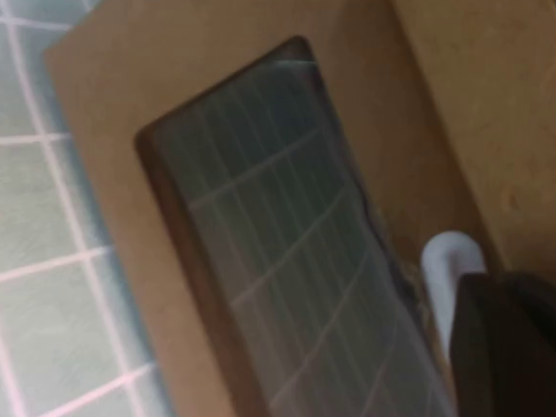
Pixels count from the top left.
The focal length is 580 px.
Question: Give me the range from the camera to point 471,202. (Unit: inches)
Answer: Roughly 6in

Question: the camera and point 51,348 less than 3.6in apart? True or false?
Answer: False

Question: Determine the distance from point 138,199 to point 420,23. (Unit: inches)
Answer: Roughly 5in

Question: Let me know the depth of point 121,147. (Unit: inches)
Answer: Roughly 9in

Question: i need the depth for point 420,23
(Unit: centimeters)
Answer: Roughly 15cm

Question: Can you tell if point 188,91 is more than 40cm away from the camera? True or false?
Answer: False

